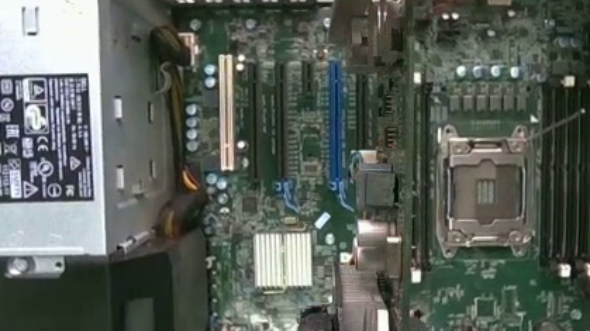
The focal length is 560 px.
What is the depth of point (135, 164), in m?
0.33
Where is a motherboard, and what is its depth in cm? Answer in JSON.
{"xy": [285, 126], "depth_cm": 42.2}
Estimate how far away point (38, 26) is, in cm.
27.5
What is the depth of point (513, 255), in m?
0.43
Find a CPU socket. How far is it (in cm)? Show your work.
Position in the image: (486, 175)
Opposite edges: (485, 138), (485, 245)
Span in the image = 245 − 138 = 107 px
True span ≈ 8.3 cm
Distance = focal length × true span ÷ span in the image = 560 × 8.3 ÷ 107 = 43.4 cm
